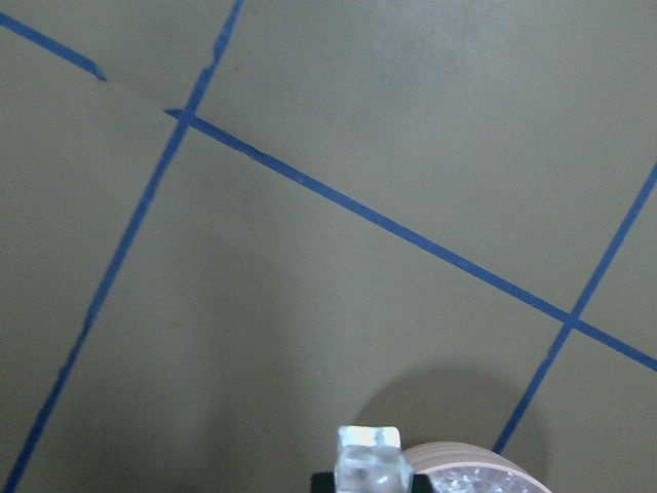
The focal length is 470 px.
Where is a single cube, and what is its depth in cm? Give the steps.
Position in the image: (366, 459)
Endpoints: (337, 459), (404, 459)
Span in the image = 404 − 337 = 67 px
Actual span ≈ 2.3 cm
Depth = focal length × actual span / span in the image = 470 × 2.3 / 67 = 16.1 cm
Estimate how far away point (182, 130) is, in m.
0.414
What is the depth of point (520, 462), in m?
0.469
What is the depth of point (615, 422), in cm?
47.0
